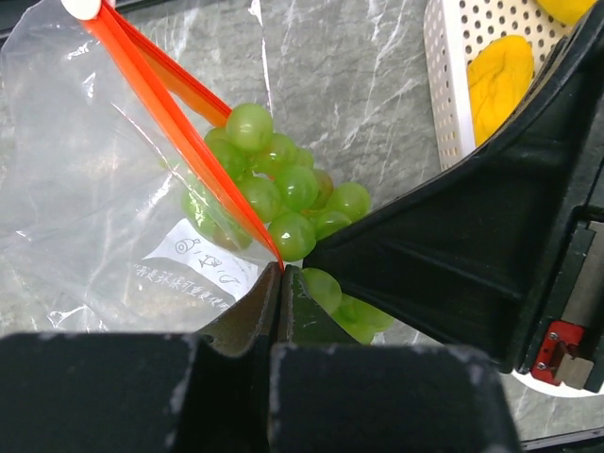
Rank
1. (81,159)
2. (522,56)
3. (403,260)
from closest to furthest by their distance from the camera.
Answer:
1. (403,260)
2. (522,56)
3. (81,159)

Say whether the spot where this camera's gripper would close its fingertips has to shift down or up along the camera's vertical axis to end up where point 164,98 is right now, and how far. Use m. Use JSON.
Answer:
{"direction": "up", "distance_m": 0.055}

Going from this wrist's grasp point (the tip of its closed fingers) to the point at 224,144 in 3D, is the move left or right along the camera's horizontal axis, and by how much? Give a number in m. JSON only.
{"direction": "left", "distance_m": 0.023}

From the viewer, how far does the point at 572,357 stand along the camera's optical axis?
9.7cm

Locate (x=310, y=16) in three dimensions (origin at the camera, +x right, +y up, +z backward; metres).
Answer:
(0.008, 0.169, -0.291)

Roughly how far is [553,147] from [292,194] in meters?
0.084

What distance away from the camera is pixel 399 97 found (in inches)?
12.07

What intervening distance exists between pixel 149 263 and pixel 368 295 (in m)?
0.225

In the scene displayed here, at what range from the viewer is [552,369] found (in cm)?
10.3

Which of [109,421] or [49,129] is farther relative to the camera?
[49,129]

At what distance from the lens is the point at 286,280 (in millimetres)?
124

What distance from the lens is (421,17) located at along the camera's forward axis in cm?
30.0

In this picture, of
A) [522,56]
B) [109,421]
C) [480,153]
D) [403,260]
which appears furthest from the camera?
[522,56]

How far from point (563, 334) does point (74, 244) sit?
32.3 centimetres

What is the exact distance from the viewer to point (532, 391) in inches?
14.04

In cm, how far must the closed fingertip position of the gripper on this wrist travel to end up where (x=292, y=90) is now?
19.7

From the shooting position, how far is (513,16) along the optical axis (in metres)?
0.302

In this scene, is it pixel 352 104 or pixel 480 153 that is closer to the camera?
pixel 480 153

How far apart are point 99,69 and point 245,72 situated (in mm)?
108

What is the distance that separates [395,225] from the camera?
0.128 metres

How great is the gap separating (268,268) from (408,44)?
25.5 centimetres

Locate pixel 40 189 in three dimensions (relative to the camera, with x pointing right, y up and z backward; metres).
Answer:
(-0.206, 0.031, -0.289)

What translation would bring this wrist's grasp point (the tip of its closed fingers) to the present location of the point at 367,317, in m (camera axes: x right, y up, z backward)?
(0.034, -0.019, -0.004)

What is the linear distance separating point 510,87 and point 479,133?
0.125 feet

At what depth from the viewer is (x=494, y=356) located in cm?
11.4

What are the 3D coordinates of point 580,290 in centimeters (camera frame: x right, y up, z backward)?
(7.5, -1.6, -9.7)

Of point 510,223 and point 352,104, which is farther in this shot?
point 352,104
